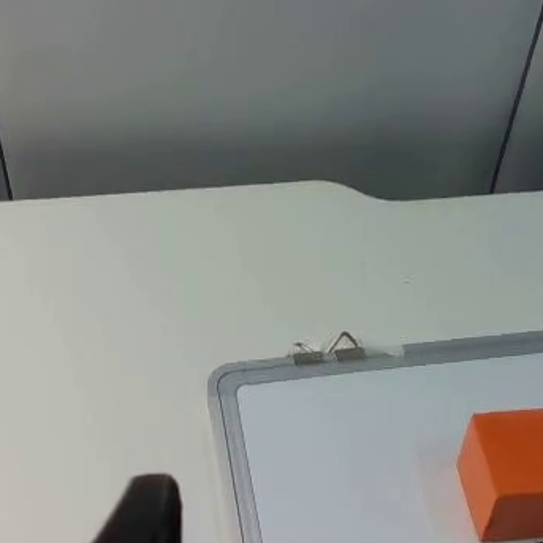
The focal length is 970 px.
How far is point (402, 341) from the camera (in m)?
0.627
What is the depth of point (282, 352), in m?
0.619
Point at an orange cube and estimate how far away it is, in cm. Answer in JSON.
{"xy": [524, 474], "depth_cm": 48.8}
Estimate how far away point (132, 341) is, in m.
0.625
